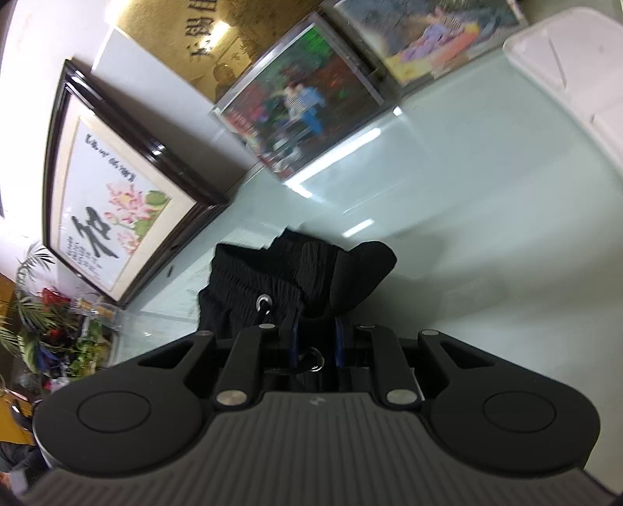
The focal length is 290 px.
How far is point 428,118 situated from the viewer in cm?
25.7

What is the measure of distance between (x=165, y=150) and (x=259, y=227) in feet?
0.806

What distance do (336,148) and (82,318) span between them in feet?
4.365

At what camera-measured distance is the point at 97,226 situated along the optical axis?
25.36 inches

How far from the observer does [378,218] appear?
248mm

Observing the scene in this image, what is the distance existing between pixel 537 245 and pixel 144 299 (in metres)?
0.947

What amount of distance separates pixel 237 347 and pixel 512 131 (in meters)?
0.233

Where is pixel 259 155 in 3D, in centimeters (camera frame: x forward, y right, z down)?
(38.1, -8.0, -12.1)

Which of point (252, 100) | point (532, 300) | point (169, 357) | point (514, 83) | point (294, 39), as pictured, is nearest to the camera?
point (169, 357)

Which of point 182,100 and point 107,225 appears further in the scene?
point 107,225

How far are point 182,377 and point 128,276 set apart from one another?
37.03 inches

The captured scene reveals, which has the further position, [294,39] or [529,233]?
[294,39]

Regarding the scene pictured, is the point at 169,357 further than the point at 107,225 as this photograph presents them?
No

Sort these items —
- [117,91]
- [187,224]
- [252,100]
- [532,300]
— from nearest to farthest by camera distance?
[532,300] → [252,100] → [117,91] → [187,224]

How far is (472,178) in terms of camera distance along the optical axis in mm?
192

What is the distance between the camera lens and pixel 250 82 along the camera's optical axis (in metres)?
0.304

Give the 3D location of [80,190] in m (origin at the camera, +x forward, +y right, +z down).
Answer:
(0.554, -0.609, -0.136)

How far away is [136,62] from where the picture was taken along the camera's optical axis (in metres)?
0.356

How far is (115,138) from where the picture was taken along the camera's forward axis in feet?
1.439

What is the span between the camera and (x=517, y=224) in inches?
6.00

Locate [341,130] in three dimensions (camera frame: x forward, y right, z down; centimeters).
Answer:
(33.5, 2.9, -13.7)

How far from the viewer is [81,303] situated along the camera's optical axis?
0.886 m

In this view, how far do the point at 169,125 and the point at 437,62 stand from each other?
0.469 metres
